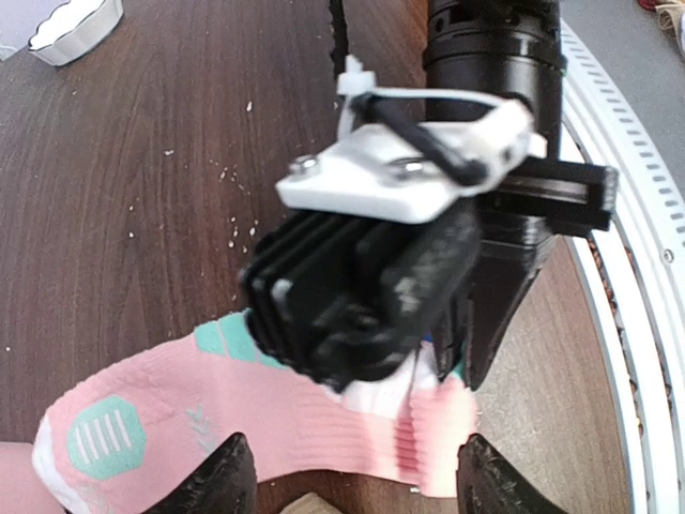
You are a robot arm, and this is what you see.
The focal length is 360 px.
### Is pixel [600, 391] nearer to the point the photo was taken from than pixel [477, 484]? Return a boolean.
false

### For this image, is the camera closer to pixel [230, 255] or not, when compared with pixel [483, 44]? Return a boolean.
false

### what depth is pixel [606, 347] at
17.4 cm

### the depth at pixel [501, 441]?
16.3 cm

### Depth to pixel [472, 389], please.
15.9 cm

